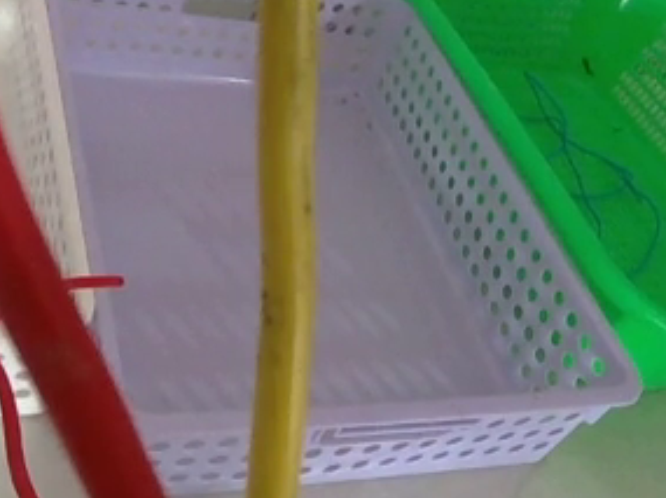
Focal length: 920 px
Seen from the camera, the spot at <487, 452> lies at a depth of 18 inches.
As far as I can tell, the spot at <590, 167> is 28 inches from the camera.
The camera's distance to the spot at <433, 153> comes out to 24 inches.
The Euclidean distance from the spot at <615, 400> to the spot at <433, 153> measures 9 inches.
